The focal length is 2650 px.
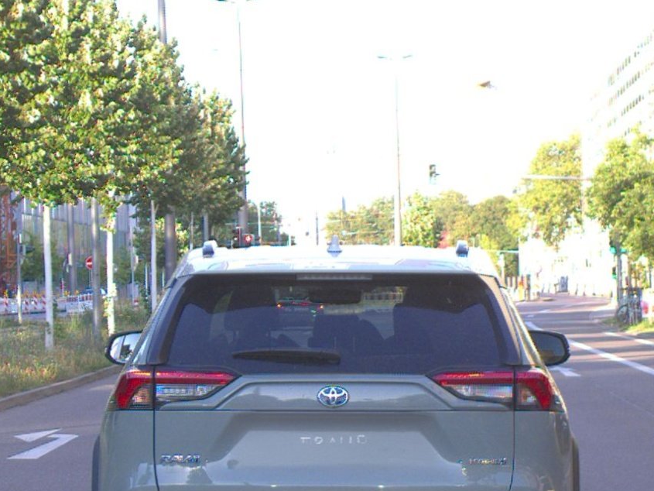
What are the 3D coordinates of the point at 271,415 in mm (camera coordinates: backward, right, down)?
(-8916, -187, 569)

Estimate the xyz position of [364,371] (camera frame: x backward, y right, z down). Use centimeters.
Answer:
(-958, 14, 45)

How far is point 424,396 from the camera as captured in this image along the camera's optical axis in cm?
893

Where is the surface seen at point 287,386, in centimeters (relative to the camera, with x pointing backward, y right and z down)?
(-892, -13, 47)

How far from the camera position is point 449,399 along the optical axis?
29.3 feet

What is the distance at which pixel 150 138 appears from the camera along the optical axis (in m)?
47.9

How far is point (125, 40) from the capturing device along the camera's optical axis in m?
47.2

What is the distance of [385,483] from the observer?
29.2ft

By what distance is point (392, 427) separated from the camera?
8851mm

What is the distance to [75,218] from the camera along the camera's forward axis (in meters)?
47.2

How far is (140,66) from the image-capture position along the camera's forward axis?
47.0 meters

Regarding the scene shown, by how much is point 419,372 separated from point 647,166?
7066cm

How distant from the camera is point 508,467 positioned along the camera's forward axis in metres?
8.91

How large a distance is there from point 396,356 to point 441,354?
0.88m

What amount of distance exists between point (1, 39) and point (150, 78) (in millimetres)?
11200
